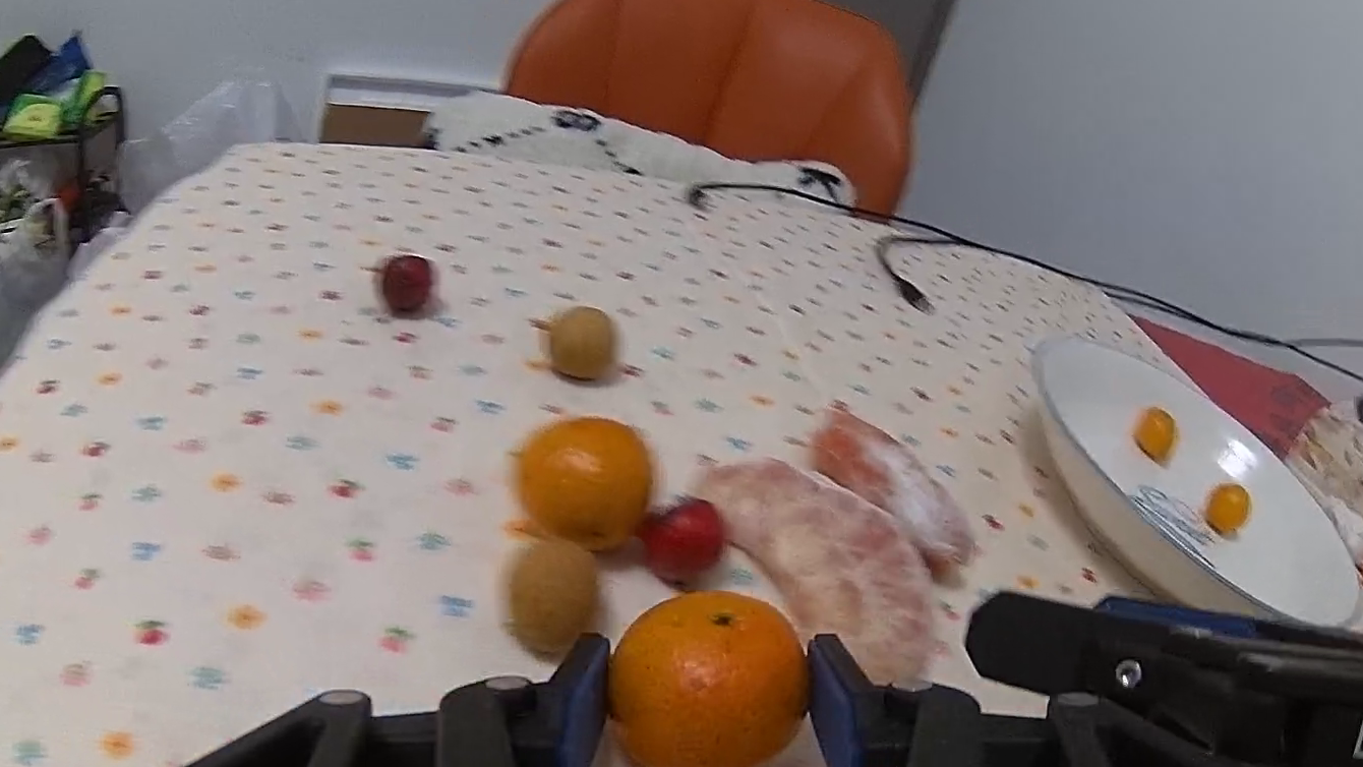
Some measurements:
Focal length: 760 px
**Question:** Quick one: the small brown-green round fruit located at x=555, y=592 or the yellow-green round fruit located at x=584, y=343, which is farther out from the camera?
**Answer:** The yellow-green round fruit

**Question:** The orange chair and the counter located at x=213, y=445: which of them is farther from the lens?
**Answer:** The orange chair

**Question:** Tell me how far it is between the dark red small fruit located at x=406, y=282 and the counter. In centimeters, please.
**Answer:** Approx. 10.3 centimetres

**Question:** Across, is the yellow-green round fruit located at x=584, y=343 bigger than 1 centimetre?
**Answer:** Yep

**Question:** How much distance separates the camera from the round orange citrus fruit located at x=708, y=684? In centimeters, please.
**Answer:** Approx. 13.6 centimetres

